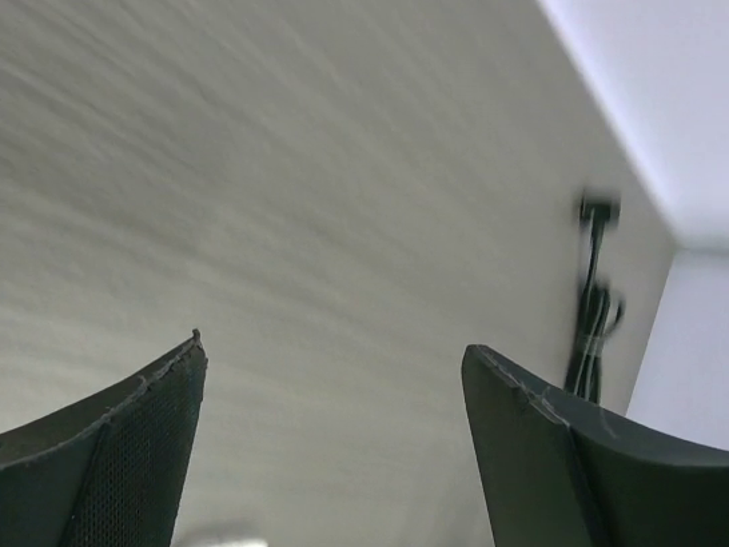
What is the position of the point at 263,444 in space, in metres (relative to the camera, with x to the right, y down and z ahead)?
(-0.061, 0.103, 0.309)

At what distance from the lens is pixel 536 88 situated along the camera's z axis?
0.46 meters

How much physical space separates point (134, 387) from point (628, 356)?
707 millimetres

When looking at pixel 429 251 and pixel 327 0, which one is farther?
pixel 429 251

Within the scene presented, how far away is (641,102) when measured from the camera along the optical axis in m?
0.54

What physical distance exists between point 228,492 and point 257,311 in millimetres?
107

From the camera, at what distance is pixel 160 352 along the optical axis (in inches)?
10.24

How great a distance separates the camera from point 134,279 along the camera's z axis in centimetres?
24.7

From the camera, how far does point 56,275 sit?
0.22 m

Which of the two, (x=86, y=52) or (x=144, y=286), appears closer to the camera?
(x=86, y=52)

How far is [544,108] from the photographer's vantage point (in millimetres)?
476

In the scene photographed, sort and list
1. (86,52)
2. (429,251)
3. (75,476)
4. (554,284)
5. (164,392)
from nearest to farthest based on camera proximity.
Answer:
1. (75,476)
2. (164,392)
3. (86,52)
4. (429,251)
5. (554,284)

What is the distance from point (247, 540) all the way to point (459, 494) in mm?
219

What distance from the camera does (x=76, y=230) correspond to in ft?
0.75

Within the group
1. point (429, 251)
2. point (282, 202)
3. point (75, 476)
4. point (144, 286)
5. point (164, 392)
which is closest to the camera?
point (75, 476)

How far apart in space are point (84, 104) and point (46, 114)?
0.053ft

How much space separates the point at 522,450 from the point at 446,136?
319 millimetres

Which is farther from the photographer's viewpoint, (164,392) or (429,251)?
(429,251)

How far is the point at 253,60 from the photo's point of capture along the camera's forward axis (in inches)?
10.95

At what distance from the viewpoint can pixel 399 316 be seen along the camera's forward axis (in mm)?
378

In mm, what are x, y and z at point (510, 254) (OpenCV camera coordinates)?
(129, -17, 467)

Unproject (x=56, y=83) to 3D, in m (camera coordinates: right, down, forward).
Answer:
(-0.129, -0.080, 0.217)

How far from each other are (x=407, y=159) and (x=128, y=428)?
0.990 ft
